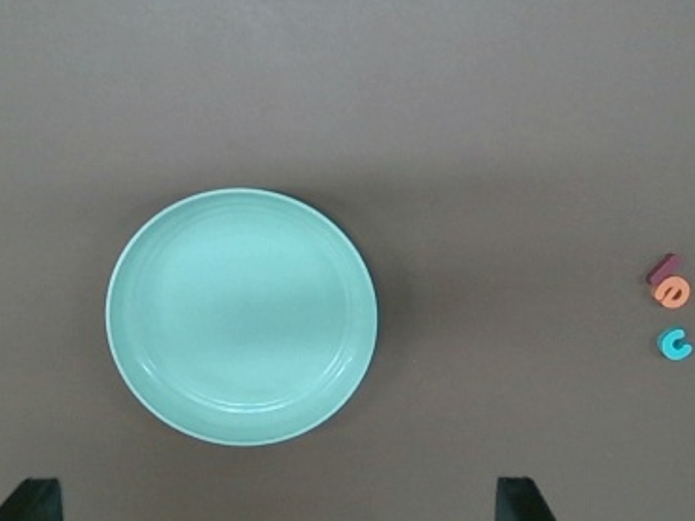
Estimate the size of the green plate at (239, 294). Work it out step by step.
Real size ≈ 19.7 cm
Edge pixels: (106, 317), (375, 317)
Size in pixels = 375 - 106 = 269 px
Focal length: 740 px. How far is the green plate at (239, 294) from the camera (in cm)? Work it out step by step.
Depth = focal length * real size / size in pixels = 740 * 19.7 / 269 = 54.2 cm
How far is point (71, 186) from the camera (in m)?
0.537
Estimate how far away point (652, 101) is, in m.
0.535
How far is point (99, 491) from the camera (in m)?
0.584
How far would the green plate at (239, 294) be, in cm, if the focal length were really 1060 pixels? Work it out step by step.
Depth = focal length * real size / size in pixels = 1060 * 19.7 / 269 = 77.6 cm
